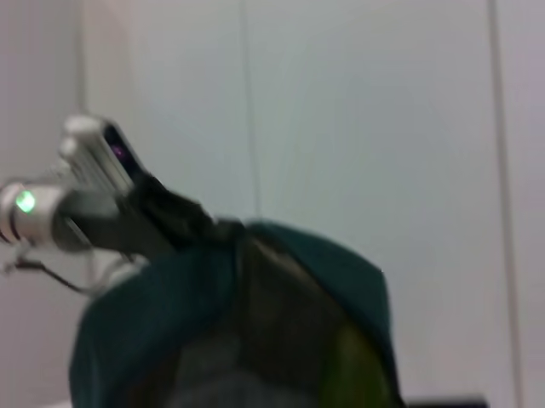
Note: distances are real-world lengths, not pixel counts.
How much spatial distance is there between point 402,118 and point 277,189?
212 mm

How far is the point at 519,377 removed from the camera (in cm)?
47.1

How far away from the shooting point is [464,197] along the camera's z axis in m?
0.492

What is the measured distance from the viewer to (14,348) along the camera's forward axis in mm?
1211

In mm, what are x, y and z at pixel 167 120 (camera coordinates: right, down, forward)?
(-195, -151, 909)

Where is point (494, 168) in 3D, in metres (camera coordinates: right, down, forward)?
(0.195, -0.034, 0.469)

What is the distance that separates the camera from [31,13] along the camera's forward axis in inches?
49.90

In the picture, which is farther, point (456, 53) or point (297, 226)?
point (297, 226)

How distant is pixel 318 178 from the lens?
0.629 metres

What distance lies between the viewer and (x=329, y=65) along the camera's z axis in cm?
60.5

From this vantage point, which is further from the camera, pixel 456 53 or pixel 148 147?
pixel 148 147

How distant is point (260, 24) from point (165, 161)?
0.330 meters

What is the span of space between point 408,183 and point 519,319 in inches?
6.47

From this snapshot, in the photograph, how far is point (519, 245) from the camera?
45.8 cm

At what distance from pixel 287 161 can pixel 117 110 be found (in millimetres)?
548

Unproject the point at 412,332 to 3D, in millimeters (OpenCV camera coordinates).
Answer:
(142, 135, 548)

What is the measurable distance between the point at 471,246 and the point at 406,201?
8.0 cm

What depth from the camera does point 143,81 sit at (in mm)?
976

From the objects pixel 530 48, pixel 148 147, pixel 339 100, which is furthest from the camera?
pixel 148 147

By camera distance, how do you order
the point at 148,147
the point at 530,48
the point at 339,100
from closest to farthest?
the point at 530,48 < the point at 339,100 < the point at 148,147

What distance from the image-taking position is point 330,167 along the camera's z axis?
0.613 m

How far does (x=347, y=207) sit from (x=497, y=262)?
0.178 metres
